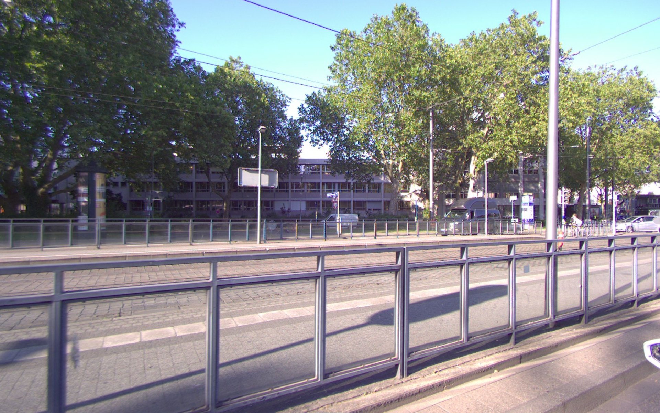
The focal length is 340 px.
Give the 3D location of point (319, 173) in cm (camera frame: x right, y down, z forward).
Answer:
(-240, -595, 5997)

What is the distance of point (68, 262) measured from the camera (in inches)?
337

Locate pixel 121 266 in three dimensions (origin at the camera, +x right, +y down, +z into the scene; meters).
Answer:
(-5.56, 1.47, 8.93)

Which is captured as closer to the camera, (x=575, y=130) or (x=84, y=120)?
(x=84, y=120)

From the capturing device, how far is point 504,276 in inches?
253

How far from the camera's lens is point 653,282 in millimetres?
6332

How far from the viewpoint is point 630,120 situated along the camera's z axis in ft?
149

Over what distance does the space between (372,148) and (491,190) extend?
33712 mm

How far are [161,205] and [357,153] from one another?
4048 cm

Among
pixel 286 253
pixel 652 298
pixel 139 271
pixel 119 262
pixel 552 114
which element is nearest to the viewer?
pixel 552 114

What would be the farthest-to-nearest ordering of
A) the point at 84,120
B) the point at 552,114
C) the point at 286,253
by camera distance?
the point at 84,120
the point at 286,253
the point at 552,114

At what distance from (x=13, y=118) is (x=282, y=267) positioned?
18.6 metres

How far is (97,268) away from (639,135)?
6042 centimetres

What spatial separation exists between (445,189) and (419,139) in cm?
1643

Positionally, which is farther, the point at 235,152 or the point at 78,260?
the point at 235,152

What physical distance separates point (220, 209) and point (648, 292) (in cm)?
5893

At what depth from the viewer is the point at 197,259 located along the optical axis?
10.1 metres

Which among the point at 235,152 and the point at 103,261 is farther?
the point at 235,152

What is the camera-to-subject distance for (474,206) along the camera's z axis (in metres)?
24.0

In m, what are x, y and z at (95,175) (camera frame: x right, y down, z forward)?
(-14.82, -1.99, 21.19)

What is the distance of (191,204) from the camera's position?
58.3m

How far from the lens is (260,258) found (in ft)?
34.7

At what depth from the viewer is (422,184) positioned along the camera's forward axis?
5307cm
